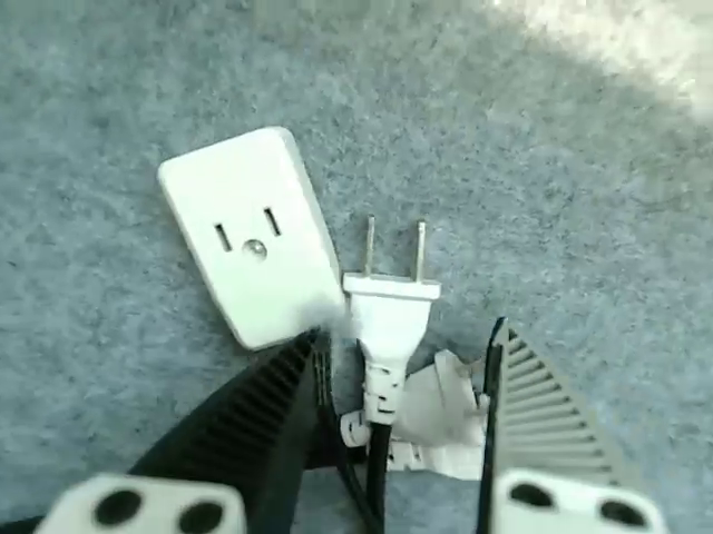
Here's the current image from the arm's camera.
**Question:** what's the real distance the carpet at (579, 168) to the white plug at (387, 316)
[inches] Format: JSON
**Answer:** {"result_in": 2.3}

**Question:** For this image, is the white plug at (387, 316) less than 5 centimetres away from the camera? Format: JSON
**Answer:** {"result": false}

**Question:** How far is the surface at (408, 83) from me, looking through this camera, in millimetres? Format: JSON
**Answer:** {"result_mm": 119}

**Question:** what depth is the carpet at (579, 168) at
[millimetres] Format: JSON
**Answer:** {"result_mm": 122}

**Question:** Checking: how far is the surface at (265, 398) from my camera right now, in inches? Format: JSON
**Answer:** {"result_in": 4.0}

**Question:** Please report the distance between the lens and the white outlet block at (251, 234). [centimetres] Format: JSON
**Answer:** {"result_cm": 11.3}

